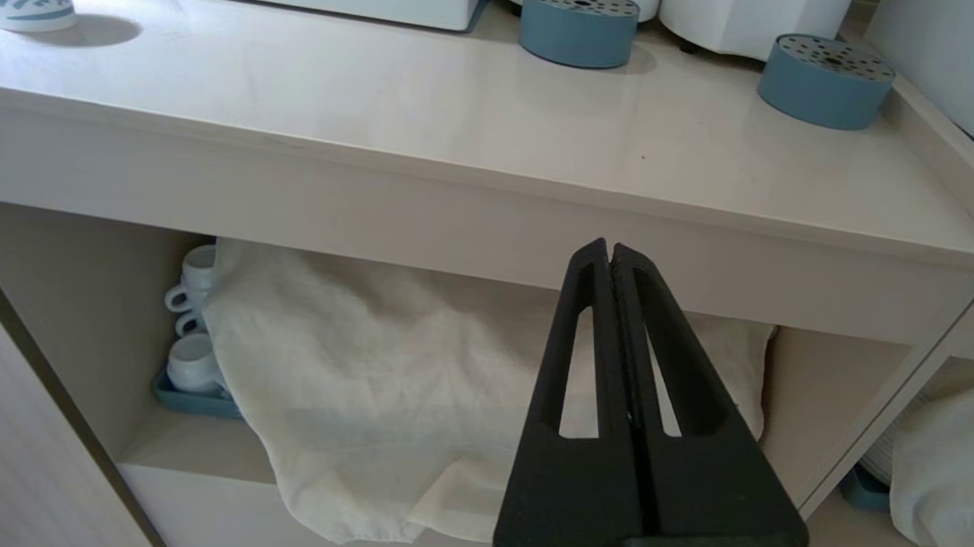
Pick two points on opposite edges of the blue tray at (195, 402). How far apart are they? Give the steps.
Physical span: about 10.3 cm
Edge pixels: (153, 383), (228, 418)
Span in the image = sqrt((228 - 153)^2 + (418 - 383)^2) = 83 px
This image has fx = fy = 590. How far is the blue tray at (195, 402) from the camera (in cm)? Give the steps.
Distance from the camera = focal length * physical span / span in the image = 590 * 10.3 / 83 = 73.2 cm
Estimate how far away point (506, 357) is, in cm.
67.9
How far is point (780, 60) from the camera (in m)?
0.561
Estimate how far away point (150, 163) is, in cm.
41.6
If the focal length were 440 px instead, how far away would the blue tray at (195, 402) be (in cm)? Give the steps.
Distance from the camera = focal length * physical span / span in the image = 440 * 10.3 / 83 = 54.6 cm
